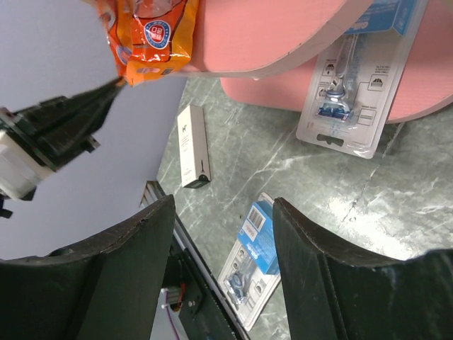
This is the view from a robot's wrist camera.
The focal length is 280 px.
If the gripper were to line up with the orange snack packet @ x=150, y=32, would it shift left or right?
left
How far is the pink board @ x=425, y=90 laterally from where the fingertips are? Answer in inches.
right: 6.9 in
How much more must the gripper move forward for its fingers to be level with the pink board @ x=425, y=90? Answer in inches.
5.1 in
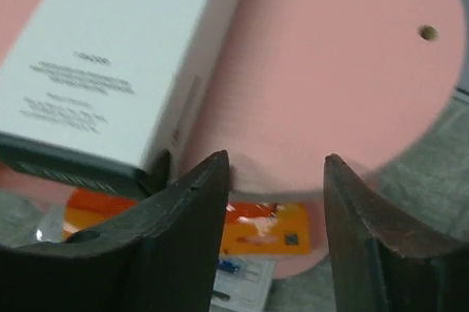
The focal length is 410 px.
If the gripper were to line up with the pink board @ x=328, y=69, would it shift left or right?
right
How far is the tall white box @ x=89, y=104 laterally from where the fingertips are? Answer in inches.
left: 2.1 in
How much more must the gripper move forward for its fingers to be level with the pink board @ x=328, y=69? Answer in inches.
1.7 in
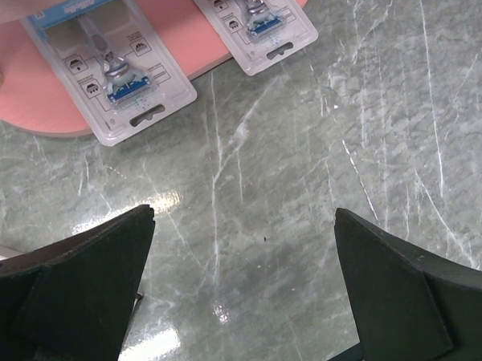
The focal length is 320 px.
If the gripper were to line up with the pink board @ x=36, y=104, would it shift left or right?
left
How much more must the gripper move forward for its fingers to be level with the pink board @ x=36, y=104? Answer in inches.
5.9 in
